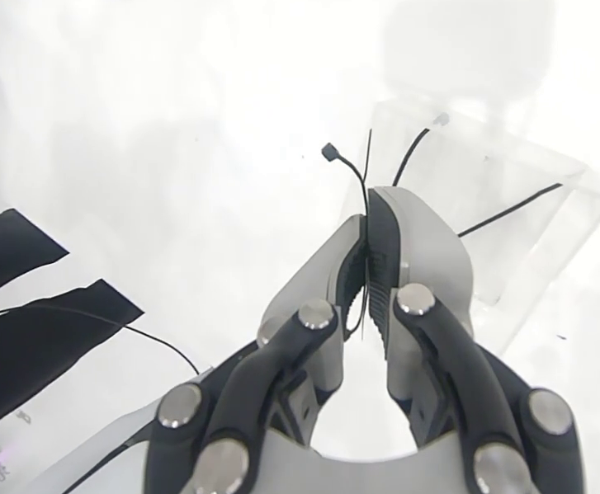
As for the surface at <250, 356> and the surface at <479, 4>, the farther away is the surface at <479, 4>.
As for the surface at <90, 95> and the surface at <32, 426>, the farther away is the surface at <32, 426>.
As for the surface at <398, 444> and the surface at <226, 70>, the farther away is the surface at <398, 444>.
